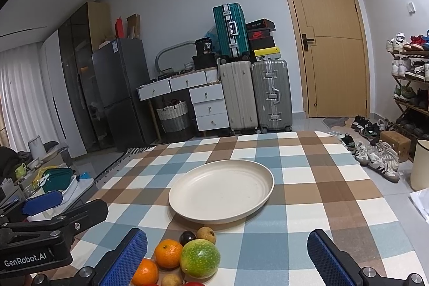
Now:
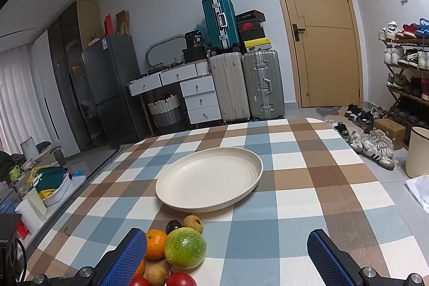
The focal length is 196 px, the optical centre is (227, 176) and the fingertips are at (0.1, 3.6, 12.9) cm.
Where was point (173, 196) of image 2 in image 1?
[186, 206]
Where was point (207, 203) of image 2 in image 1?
[220, 216]
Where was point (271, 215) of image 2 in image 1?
[281, 229]
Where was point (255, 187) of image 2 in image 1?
[266, 200]
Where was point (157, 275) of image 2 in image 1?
[172, 284]
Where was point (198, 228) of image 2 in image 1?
[212, 239]
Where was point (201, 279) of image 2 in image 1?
out of view
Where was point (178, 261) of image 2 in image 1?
[193, 272]
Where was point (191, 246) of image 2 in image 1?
[206, 257]
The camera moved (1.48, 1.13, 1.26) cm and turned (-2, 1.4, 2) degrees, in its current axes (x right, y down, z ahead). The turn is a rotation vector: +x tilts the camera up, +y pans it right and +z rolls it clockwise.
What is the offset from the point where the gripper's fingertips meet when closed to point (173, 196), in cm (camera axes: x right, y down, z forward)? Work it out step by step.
Match in image 1: (186, 206)
Lens distortion: small
With the camera's turn undone = (186, 206) rotated by (2, -1.4, -2) degrees = (182, 201)
Parallax in x = 182 − 173 = 9 px, too small to triangulate
Depth by eye ≈ 37.5 cm
Right of the camera ≈ -10.5 cm
Down from the camera ≈ 3.9 cm
From the fingertips = (right, down, depth) − fingertips = (-10.5, 3.9, 37.5) − (0.1, 3.6, 12.9) = (-10.6, 0.3, 24.6) cm
Between the fingers? no
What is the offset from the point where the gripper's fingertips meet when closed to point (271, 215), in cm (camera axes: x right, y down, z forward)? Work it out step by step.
Match in image 1: (281, 229)
Lens distortion: small
With the camera's turn undone = (281, 229) rotated by (2, -1.4, -2) degrees = (277, 220)
Parallax in x = 277 − 271 = 6 px, too small to triangulate
Depth by eye ≈ 29.4 cm
Right of the camera ≈ 6.8 cm
Down from the camera ≈ 6.0 cm
From the fingertips = (right, down, depth) − fingertips = (6.8, 6.0, 29.4) − (0.1, 3.6, 12.9) = (6.7, 2.4, 16.5) cm
Between the fingers? no
